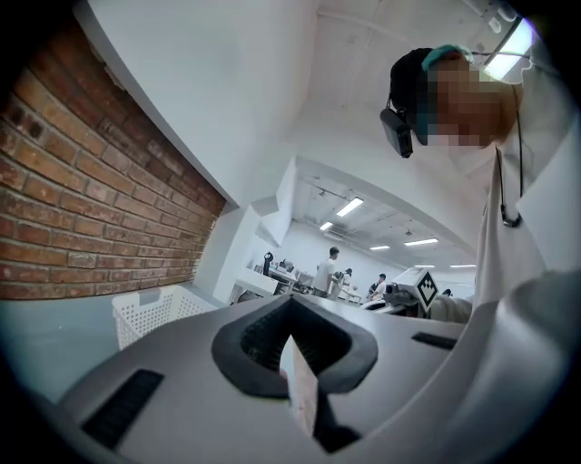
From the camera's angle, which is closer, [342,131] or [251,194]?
[251,194]

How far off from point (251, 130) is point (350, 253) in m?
4.659

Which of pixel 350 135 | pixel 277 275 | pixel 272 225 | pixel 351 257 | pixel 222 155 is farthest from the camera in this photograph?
pixel 351 257

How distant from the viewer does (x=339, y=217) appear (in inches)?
166.64

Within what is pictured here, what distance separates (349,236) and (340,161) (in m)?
3.904

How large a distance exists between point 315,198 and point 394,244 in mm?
3006

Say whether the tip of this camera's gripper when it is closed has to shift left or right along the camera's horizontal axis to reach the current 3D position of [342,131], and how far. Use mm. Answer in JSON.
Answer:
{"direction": "right", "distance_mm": 584}

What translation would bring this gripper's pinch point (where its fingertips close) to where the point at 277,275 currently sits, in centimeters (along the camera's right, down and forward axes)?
(-32.3, 101.2, 299.6)

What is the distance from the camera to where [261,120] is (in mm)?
754

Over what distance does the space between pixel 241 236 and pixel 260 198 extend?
1.197 feet

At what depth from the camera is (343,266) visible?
436.4 centimetres

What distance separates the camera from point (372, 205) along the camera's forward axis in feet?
10.262

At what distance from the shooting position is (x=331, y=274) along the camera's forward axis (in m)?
2.757

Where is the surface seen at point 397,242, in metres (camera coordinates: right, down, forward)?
(3.385, 0.405, 3.716)

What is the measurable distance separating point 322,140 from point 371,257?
14.749ft

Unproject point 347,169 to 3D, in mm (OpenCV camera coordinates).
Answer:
(556, -592, 1232)

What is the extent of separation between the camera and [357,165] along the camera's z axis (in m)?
1.245

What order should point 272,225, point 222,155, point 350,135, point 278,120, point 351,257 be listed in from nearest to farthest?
point 222,155, point 278,120, point 350,135, point 272,225, point 351,257

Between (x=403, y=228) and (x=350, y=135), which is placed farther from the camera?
(x=403, y=228)

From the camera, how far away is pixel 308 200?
13.886 ft

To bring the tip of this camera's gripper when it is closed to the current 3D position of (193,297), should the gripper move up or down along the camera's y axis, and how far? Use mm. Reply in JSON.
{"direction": "down", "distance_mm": 176}

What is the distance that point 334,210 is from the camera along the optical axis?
13.467ft

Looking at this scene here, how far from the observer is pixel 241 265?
52.36 inches

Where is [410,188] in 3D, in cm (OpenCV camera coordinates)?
(136.3, -47.6, 122.8)

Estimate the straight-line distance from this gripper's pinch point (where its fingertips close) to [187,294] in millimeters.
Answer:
476

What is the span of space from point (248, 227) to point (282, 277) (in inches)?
90.26

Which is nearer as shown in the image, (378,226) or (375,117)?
(375,117)
